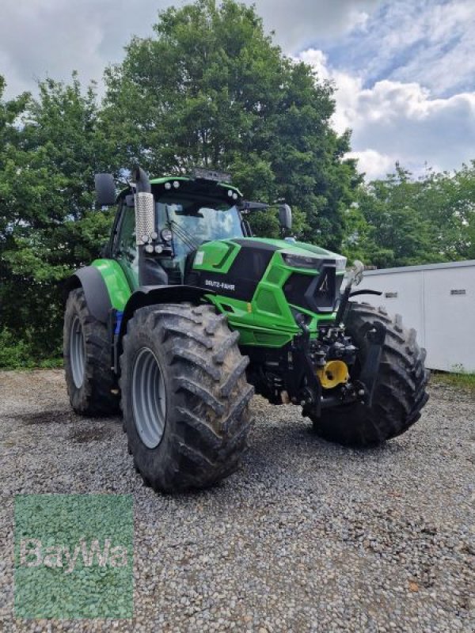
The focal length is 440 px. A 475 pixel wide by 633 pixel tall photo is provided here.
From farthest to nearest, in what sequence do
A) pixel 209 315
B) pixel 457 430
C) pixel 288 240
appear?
pixel 457 430 > pixel 288 240 > pixel 209 315

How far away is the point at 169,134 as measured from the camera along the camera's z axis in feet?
41.2

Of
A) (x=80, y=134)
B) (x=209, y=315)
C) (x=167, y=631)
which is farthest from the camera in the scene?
(x=80, y=134)

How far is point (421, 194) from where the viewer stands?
1103 inches

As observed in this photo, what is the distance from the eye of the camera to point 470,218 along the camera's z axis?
86.7 ft

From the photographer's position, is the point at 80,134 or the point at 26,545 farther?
the point at 80,134

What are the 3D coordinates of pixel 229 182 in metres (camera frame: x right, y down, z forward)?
(-0.08, -1.32, 4.32)

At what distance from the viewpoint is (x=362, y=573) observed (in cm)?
213

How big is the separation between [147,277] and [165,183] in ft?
2.88

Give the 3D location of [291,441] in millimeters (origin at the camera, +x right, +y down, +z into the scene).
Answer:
(497, 1150, 4031)

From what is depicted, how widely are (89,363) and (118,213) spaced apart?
5.54 ft

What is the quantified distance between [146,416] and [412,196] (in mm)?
28016

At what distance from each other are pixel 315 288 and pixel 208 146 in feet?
36.2

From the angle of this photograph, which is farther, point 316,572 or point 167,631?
point 316,572

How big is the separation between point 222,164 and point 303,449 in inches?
421

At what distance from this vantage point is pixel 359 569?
2.16 meters

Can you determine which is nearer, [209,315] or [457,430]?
[209,315]

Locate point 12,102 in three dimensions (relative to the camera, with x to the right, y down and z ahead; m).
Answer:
(-5.38, -5.12, 10.51)

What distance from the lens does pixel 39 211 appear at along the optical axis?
981 cm

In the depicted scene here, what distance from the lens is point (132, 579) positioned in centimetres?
208

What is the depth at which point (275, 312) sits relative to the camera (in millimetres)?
3199

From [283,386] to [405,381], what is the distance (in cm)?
102

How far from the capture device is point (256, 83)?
1292cm
